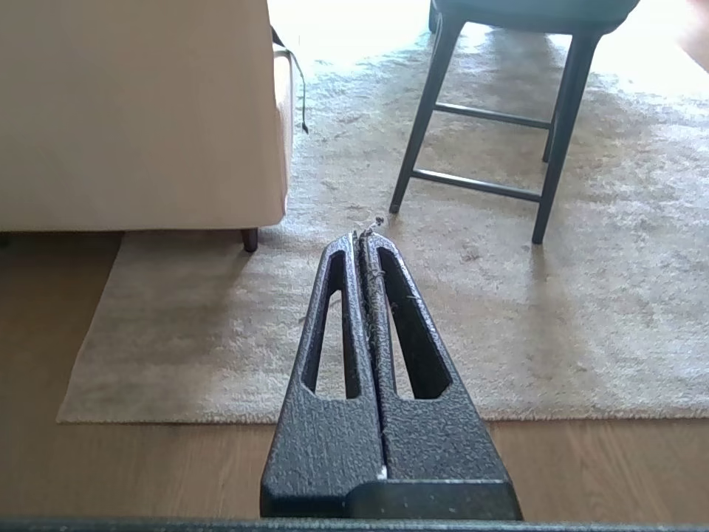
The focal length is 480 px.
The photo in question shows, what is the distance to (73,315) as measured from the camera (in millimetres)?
1045

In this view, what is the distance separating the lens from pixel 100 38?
0.72 m

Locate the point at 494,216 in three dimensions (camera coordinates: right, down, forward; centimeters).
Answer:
(37.1, -13.1, 130.9)

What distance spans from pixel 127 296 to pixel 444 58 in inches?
35.14

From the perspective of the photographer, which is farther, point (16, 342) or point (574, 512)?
point (16, 342)

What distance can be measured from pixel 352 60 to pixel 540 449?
1531 millimetres

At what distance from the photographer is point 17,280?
3.621 feet

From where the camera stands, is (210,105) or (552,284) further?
(552,284)

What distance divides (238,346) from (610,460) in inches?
29.48

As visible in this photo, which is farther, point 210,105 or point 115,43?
point 210,105

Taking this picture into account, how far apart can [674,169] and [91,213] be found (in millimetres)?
1597

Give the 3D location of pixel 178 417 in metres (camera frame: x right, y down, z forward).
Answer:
(-0.343, 0.295, 0.895)

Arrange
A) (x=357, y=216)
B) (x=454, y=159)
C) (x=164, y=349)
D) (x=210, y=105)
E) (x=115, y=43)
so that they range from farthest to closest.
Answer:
1. (x=454, y=159)
2. (x=357, y=216)
3. (x=164, y=349)
4. (x=210, y=105)
5. (x=115, y=43)

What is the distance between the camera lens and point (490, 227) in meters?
1.28

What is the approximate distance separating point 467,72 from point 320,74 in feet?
1.81

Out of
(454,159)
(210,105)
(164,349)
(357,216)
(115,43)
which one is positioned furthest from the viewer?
(454,159)

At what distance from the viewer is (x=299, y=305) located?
1.07m

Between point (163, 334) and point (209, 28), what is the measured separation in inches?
24.69

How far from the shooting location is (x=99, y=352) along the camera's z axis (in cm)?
97.8

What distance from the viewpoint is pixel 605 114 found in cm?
166.1

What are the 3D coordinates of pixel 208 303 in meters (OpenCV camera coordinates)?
(-0.339, 0.087, 1.075)

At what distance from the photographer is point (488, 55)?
191.8 cm

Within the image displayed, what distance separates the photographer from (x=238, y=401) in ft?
3.03
